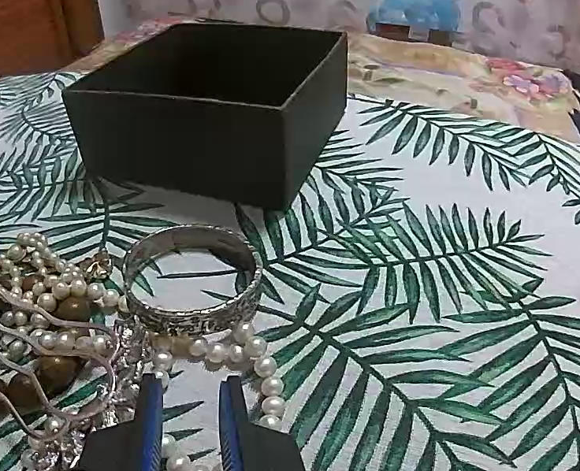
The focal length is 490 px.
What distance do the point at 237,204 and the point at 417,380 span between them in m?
0.13

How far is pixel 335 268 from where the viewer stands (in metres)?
0.21

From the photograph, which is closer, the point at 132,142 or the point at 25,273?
the point at 25,273

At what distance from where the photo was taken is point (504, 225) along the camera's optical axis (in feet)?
0.78

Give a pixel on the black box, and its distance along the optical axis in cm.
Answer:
[210, 112], 21.4 cm

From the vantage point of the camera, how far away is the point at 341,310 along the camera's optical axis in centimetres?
19.3

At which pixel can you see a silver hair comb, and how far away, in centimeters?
(28, 364), 16.2 centimeters

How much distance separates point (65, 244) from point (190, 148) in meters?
0.08

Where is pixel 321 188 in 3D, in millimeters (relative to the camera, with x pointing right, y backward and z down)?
(17, -257, -25)

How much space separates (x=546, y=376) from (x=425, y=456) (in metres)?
0.06

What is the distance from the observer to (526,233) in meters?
0.23

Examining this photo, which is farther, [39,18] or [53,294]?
[39,18]

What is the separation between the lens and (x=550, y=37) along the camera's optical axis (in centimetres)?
171.1

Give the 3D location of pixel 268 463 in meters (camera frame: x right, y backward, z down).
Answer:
(-0.003, -0.087, 0.044)

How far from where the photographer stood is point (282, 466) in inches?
3.44

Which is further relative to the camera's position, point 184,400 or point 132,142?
point 132,142

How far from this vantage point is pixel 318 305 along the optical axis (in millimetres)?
195

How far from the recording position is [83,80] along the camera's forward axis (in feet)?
0.81

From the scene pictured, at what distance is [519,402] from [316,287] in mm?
96

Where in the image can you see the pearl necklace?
(194, 470)
